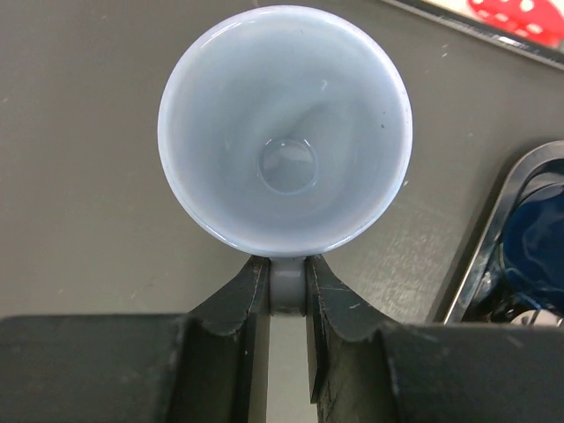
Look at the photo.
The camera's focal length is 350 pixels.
Question: Between the metal tray at (539, 169) and the image centre, which has the smaller pixel x-coordinate, the object or the centre?
(1) the centre
(2) the object
Answer: (1)

Question: If something struck the metal tray at (539, 169) on its left as seen in the photo, would the metal tray at (539, 169) move toward the edge or the middle of the frame?
(1) the middle
(2) the edge
Answer: (2)

